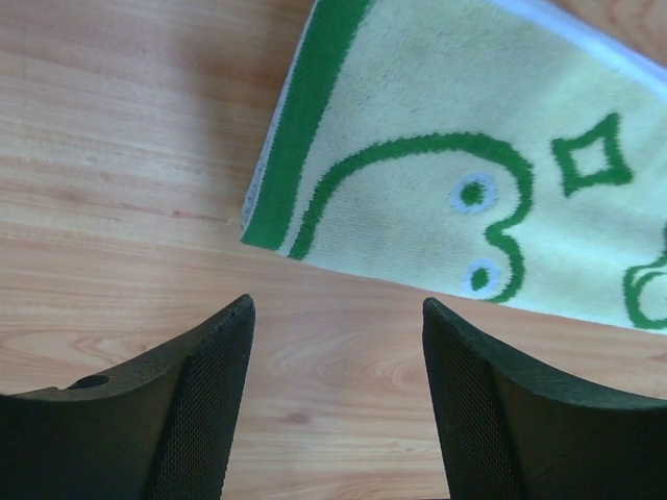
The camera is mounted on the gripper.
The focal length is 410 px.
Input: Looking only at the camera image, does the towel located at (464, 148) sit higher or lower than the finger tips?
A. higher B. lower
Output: A
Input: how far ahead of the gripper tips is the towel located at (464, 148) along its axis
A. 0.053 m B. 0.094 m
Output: A
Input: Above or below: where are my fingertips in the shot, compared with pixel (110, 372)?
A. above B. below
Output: A
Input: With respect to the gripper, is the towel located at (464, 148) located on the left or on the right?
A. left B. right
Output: B
